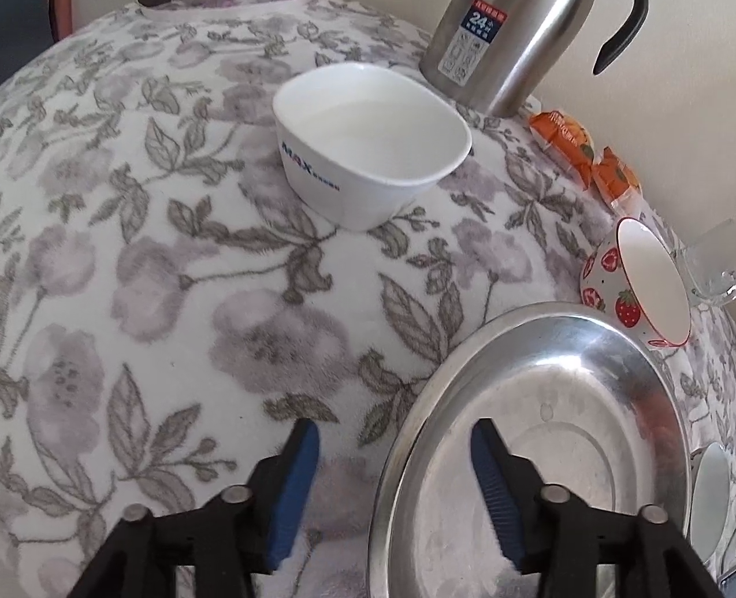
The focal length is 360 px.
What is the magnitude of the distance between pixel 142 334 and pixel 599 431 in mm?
276

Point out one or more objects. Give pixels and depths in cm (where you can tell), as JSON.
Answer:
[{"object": "white square bowl", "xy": [376, 152], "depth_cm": 25.1}, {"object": "large steel plate", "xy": [543, 459]}, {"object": "strawberry bowl", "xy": [642, 285], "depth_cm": 26.0}, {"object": "steel thermos jug", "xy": [509, 14]}]

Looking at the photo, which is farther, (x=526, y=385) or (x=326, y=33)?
(x=326, y=33)

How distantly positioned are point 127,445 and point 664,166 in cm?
66.8

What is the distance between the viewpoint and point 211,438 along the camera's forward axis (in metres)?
0.15

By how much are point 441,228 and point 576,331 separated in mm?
116

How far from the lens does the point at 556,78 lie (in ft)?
1.25

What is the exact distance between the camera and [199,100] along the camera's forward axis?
236 millimetres

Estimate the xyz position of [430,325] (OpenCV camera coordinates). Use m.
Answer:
(0.037, 0.015, 0.209)

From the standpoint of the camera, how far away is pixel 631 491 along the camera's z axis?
16.6 cm

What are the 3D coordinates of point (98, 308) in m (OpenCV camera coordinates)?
(-0.154, 0.001, 0.160)

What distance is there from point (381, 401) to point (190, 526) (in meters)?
0.13

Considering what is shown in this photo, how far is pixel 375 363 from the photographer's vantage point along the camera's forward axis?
0.625 feet

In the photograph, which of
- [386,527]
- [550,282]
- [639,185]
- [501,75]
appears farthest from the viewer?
[639,185]

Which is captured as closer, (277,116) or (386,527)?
(386,527)

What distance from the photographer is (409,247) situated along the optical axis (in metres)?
0.23

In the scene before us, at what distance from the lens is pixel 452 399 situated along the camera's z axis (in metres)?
0.15

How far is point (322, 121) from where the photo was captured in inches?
9.13
